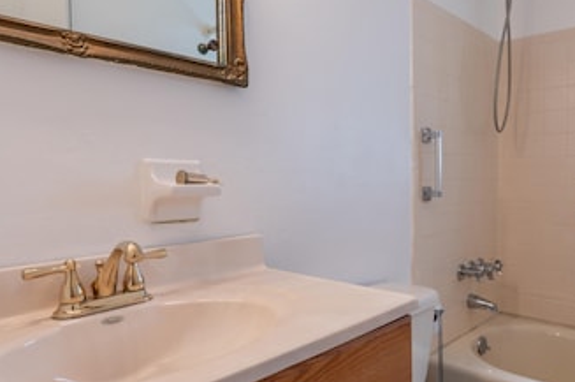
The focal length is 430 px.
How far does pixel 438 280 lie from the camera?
1.69 m

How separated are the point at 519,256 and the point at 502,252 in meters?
0.09

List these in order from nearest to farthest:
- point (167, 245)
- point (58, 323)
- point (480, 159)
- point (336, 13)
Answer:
point (58, 323)
point (167, 245)
point (336, 13)
point (480, 159)

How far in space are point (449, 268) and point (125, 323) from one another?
1.36 m

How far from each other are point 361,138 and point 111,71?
73 cm

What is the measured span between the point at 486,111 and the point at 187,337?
5.79ft

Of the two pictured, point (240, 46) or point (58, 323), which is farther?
point (240, 46)

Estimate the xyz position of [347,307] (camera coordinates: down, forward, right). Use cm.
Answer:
(19, 70, 10)

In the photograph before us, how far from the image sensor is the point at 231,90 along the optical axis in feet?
3.51

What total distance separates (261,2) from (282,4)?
0.07 metres

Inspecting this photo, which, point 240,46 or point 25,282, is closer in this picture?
point 25,282

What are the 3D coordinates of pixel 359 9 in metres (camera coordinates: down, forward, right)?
(-0.58, 1.36, 0.24)

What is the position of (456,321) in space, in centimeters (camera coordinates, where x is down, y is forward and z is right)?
(57, 178, 75)

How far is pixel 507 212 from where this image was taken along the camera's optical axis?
2078 millimetres

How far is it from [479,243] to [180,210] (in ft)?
4.99

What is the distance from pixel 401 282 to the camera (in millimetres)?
1516

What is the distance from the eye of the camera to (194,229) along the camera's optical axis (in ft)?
3.27

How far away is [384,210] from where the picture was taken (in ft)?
4.73

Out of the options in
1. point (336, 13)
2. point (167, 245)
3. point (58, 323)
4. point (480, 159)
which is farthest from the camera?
point (480, 159)

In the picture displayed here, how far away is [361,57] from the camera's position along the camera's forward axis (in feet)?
4.46

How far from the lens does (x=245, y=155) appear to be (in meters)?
1.09

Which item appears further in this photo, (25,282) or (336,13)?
(336,13)

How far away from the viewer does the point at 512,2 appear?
2025 mm
